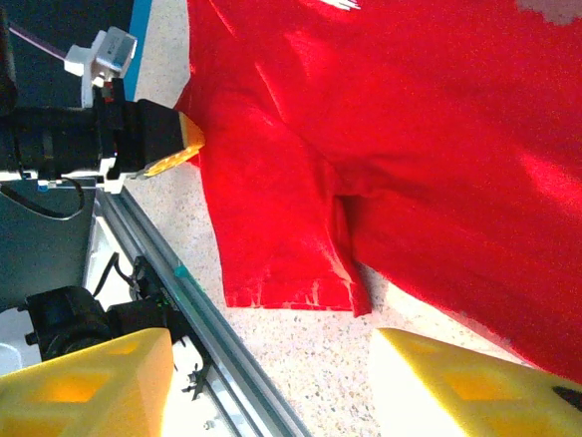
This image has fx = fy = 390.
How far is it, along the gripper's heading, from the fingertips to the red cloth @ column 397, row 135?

about 158 mm

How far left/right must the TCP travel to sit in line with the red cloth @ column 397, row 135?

right 77 mm

